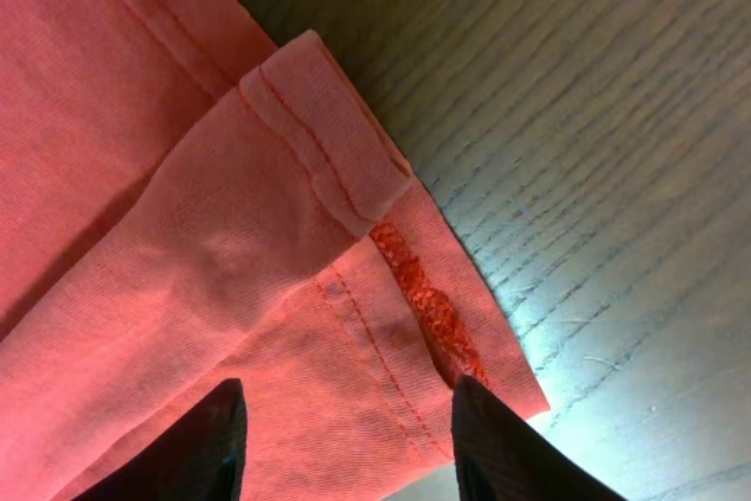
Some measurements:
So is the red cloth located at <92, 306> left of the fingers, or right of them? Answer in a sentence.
Relative to the end effector, the red cloth located at <92, 306> falls on the left.

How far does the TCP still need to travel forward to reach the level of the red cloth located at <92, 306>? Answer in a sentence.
Projected onto the approach axis, the distance from the fingertips to the red cloth located at <92, 306> comes to 2.5 centimetres.

